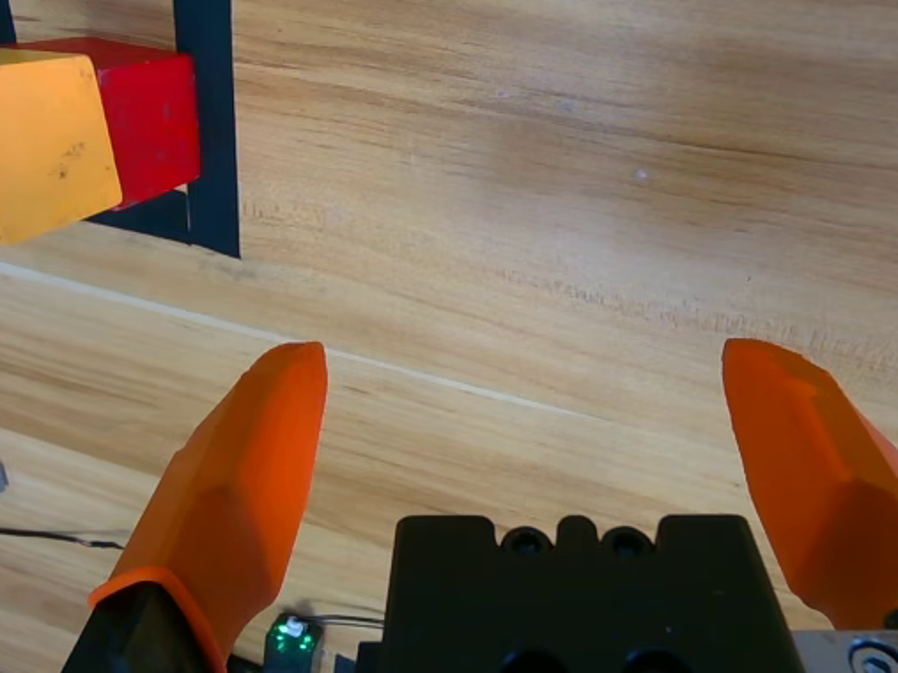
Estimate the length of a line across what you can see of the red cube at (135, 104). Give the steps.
Actual size ≈ 5.1 cm
Opposite edges: (92, 38), (187, 183)
Size in the image = √((187 - 92)² + (183 - 38)²) = 173 px
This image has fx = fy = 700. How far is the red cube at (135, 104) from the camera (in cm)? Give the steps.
Distance = focal length × actual size / size in the image = 700 × 5.1 / 173 = 20.6 cm
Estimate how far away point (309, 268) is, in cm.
24.2
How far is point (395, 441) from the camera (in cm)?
26.7
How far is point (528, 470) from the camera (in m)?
0.257
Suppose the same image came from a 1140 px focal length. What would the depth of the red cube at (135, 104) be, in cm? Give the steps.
Distance = focal length × actual size / size in the image = 1140 × 5.1 / 173 = 33.6 cm
